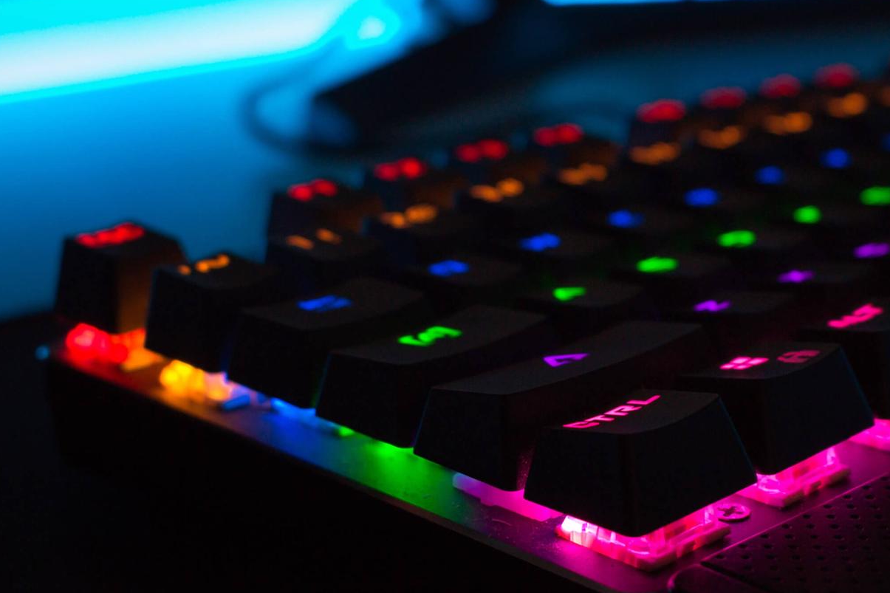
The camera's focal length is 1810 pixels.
What's the 3D distance the black keycap @ <546, 395> to the red illuminated key @ <639, 461>?
a. 2 centimeters
b. 1 centimeter
a
Where along the depth axis is the black keycap @ <546, 395>, counting from the camera?
a. 3 centimeters
b. 21 centimeters
c. 11 centimeters
d. 6 centimeters
b
Is the spot at <365, 319> nearer the camera than the red illuminated key @ <639, 461>, or is it the reverse?
a. the red illuminated key @ <639, 461>
b. the spot at <365, 319>
a
Work out how far the spot at <648, 480> is from the camera's viewpoint.
a. 4 centimeters
b. 42 centimeters
c. 9 centimeters
d. 19 centimeters
d
distance from the spot at <648, 480> to the spot at <394, 433>?
a. 14 centimeters
b. 25 centimeters
c. 4 centimeters
d. 7 centimeters
c
Tell me the distance from the viewpoint to the spot at <394, 433>.
a. 22 centimeters
b. 32 centimeters
c. 47 centimeters
a
Let me know the depth of the spot at <335, 422>.
a. 23 centimeters
b. 14 centimeters
a
I need the actual distance from the spot at <335, 422> to the spot at <365, 319>, not the on-screen one. No need to be exact.
2 centimeters.
